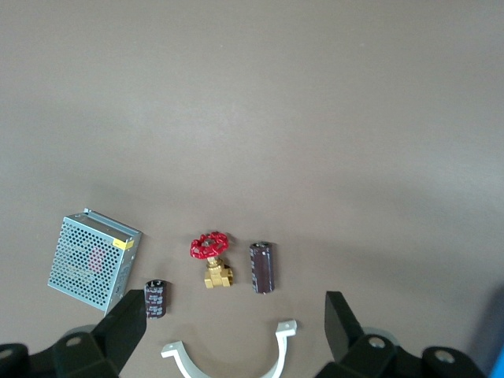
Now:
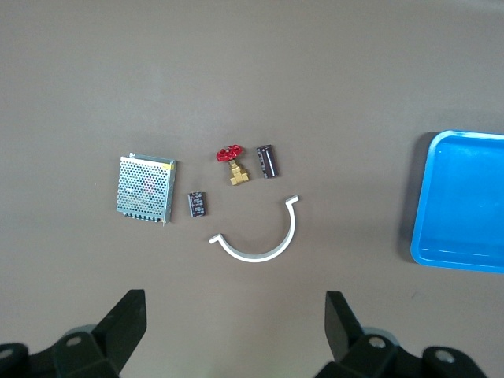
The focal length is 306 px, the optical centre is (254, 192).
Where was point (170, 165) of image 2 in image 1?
[126, 244]
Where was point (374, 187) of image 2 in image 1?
[414, 338]
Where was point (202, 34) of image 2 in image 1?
[208, 69]
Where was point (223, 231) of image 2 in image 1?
[185, 340]
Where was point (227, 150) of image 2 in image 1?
[207, 240]
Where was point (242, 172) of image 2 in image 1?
[222, 274]
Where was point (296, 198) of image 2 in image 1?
[293, 330]
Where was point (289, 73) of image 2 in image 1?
[320, 148]
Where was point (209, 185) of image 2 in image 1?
[178, 275]
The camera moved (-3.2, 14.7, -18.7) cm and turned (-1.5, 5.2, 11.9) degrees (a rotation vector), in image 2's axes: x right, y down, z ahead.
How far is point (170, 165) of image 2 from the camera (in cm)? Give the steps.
Match in image 1: (126, 244)
Lens distortion: small
With the camera's turn undone = (126, 244) rotated by (1.5, -5.2, -11.9) degrees = (106, 267)
Shift in y = 267 - 165 = 102 px
Pixels from centre = 267 - 192 = 75 px
Depth = (focal length * move down - pixels from centre * move ahead) / shift = (306 * 14.7 - 75 * (-18.7)) / 102 = (4498.2 - (-1402.5)) / 102 = 5900.7 / 102 = 57.9 cm
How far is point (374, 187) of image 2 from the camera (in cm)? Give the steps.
Match in image 1: (414, 338)
Lens distortion: small
With the camera's turn undone = (414, 338) rotated by (1.5, -5.2, -11.9) degrees = (403, 291)
Shift in y = 291 - 187 = 104 px
Pixels from centre = 291 - 192 = 99 px
Depth = (focal length * move down - pixels from centre * move ahead) / shift = (306 * 14.7 - 99 * (-18.7)) / 104 = (4498.2 - (-1851.3)) / 104 = 6349.5 / 104 = 61.1 cm
